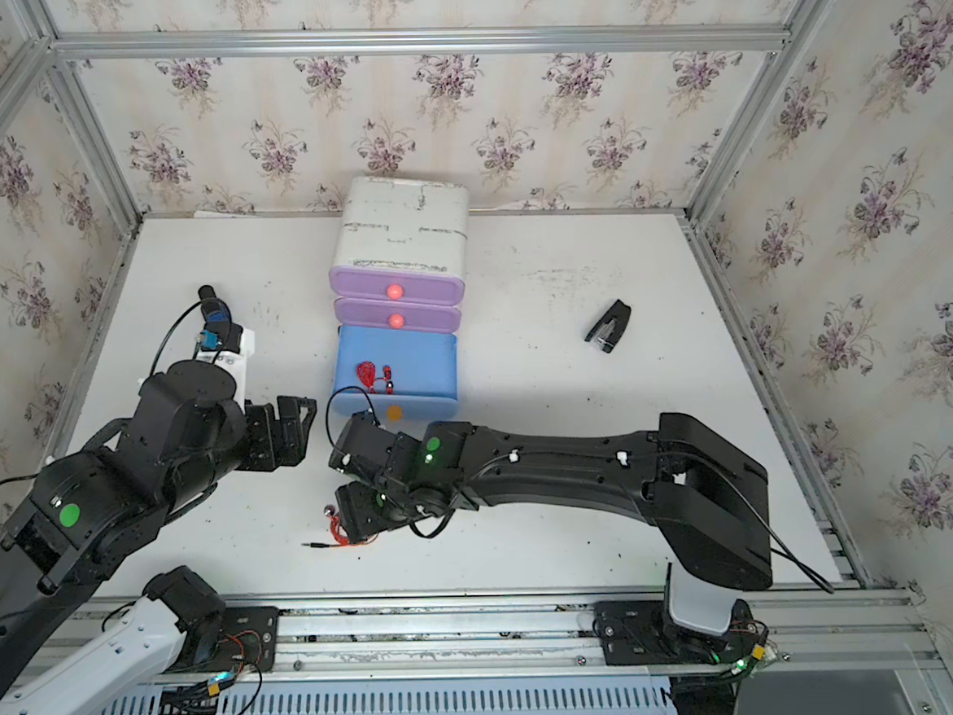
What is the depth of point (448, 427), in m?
0.60
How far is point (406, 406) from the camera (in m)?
0.92
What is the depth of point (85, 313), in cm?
110.4
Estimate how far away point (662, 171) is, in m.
1.20
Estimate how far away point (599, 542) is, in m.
0.83
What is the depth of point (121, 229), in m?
1.25
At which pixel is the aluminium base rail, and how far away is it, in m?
(835, 635), 0.765 m
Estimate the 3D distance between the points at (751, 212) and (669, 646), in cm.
76.6
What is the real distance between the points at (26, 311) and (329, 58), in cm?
63.7
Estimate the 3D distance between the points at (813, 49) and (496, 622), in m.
0.99
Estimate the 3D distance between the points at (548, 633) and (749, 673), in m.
0.23
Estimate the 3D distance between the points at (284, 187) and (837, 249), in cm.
96.4
